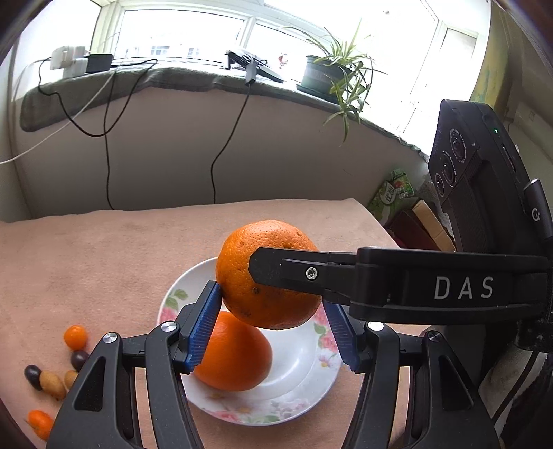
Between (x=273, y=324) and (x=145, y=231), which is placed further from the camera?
(x=145, y=231)

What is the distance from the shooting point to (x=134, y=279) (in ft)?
0.656

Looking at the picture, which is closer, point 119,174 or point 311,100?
point 119,174

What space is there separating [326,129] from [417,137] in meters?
1.752

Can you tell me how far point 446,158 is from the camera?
0.309 feet

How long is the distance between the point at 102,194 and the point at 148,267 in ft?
0.868

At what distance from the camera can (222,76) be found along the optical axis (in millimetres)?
309

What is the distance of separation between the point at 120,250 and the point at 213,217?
147mm

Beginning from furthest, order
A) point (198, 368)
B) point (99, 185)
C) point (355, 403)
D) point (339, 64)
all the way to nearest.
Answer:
point (339, 64), point (99, 185), point (355, 403), point (198, 368)

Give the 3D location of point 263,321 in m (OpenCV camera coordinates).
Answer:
(-0.005, 0.052, 0.112)

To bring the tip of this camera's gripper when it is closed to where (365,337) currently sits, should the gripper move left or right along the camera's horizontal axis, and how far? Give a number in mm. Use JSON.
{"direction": "right", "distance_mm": 38}

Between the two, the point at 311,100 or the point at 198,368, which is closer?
the point at 198,368

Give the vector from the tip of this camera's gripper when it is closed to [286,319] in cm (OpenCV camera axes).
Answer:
(0.8, 1.6, -1.8)

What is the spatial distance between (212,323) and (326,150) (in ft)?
1.781

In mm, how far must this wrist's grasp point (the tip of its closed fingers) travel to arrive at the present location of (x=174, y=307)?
108

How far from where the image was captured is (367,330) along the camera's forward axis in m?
0.072

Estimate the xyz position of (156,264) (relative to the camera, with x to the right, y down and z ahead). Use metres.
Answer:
(-0.139, 0.042, 0.224)

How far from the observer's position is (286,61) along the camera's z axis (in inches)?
34.89

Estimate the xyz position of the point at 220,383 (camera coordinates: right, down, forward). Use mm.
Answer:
(-38, 112, 122)

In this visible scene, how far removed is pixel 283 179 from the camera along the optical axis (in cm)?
54.1

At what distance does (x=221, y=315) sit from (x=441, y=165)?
195 mm

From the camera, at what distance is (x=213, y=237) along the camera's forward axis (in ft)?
0.936

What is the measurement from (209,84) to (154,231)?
27.3 cm

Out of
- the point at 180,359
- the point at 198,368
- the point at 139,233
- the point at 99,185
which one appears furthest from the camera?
the point at 99,185

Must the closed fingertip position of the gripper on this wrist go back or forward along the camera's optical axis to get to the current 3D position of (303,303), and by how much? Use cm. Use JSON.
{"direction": "back", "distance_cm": 1.9}

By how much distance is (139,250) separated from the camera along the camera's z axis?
0.749 feet

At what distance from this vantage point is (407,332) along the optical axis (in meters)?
0.250
